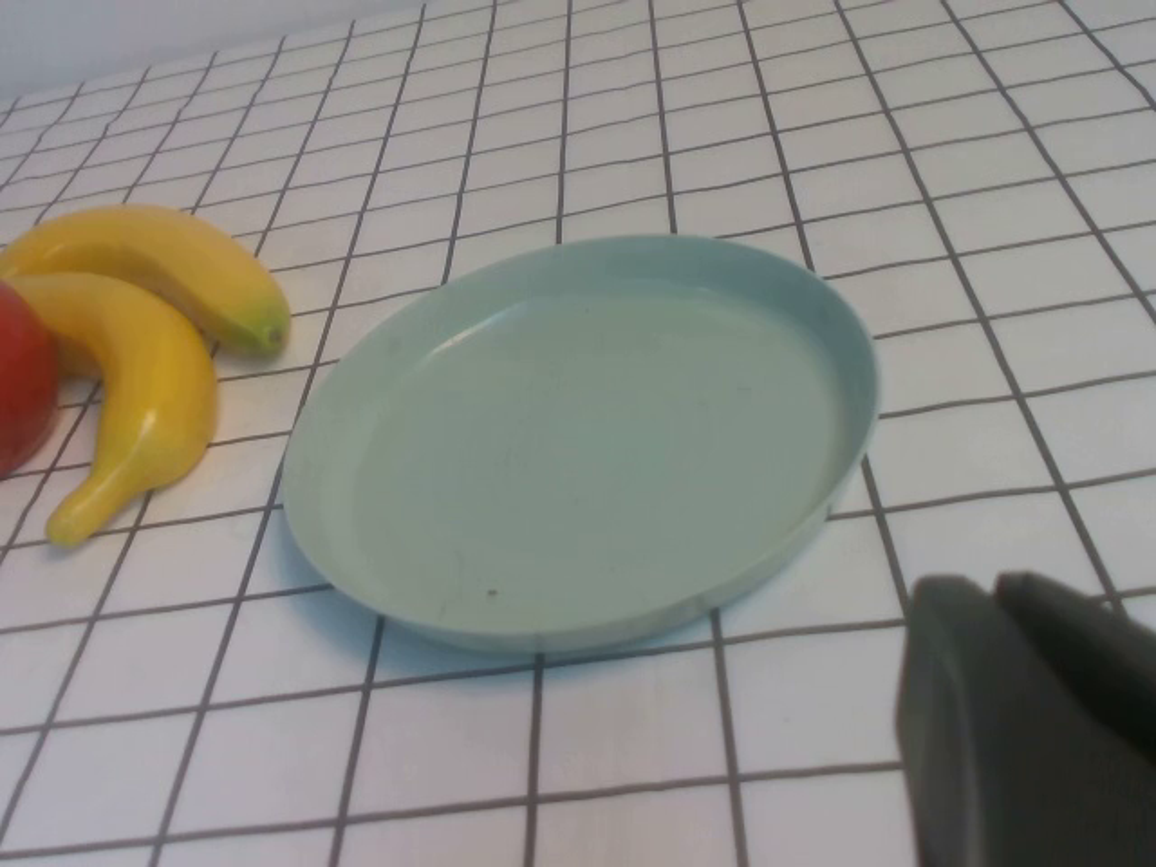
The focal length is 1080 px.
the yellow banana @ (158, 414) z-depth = 0.366 m
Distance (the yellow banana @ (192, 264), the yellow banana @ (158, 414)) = 0.086 m
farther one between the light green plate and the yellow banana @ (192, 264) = the yellow banana
